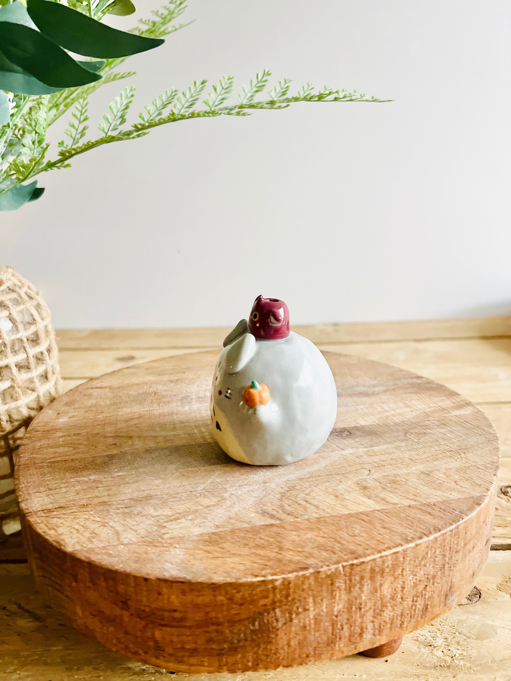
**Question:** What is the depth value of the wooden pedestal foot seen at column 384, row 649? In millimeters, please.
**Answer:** 459 millimeters

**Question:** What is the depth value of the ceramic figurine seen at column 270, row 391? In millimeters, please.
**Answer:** 430 millimeters

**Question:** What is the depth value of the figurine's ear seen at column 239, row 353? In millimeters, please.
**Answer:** 434 millimeters

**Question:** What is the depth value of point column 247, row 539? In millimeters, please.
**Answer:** 390 millimeters

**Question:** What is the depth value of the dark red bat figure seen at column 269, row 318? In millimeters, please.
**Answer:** 438 millimeters

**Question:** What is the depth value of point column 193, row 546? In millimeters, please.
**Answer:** 387 millimeters

